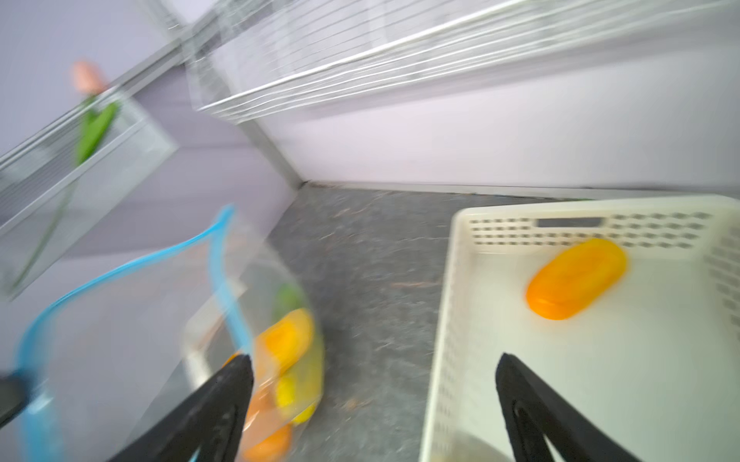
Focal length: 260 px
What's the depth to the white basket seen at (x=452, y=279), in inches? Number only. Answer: 12.3
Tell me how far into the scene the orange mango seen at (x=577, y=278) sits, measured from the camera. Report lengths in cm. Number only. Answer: 27.7
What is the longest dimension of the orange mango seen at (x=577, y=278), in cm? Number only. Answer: 11.5
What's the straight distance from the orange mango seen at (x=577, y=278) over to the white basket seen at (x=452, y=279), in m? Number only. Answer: 0.128
